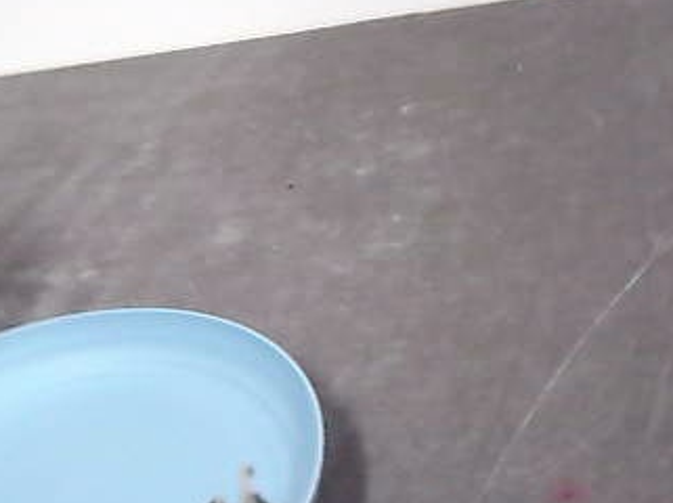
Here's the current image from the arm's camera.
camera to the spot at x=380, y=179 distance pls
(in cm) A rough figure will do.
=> 52 cm, roughly.
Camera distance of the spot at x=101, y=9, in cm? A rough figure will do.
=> Estimated at 79 cm.
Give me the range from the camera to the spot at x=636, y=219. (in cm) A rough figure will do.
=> 43 cm from the camera.
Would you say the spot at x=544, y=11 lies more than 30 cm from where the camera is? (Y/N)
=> Y.
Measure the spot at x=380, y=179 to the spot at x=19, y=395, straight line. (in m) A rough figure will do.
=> Somewhere around 0.23 m.
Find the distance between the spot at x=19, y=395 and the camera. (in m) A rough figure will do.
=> Looks like 0.37 m.
